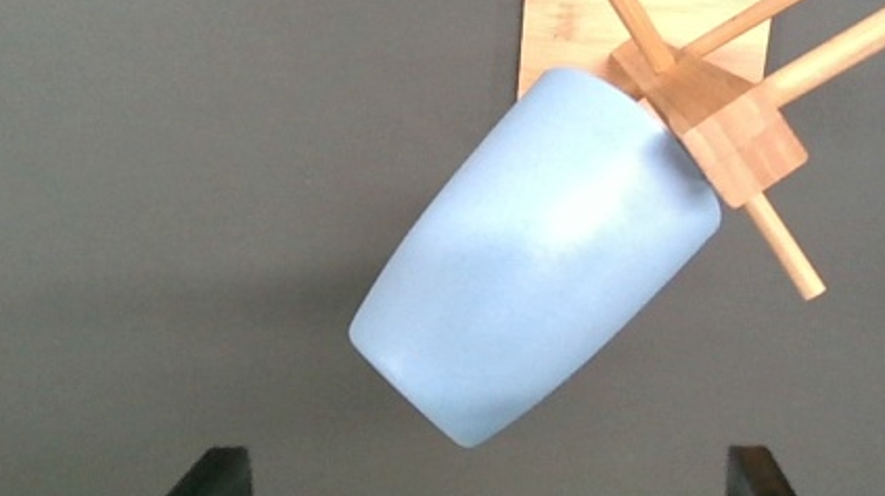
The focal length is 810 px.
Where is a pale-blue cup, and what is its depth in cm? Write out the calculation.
Pixel: (578, 206)
Endpoints: (396, 388), (659, 124)
Span in the image = √((659 - 396)² + (388 - 124)²) = 373 px
Real span ≈ 10.8 cm
Distance from the camera = focal length · real span / span in the image = 810 · 10.8 / 373 = 23.5 cm
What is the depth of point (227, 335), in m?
0.60
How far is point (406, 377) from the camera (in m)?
0.23
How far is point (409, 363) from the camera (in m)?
0.23
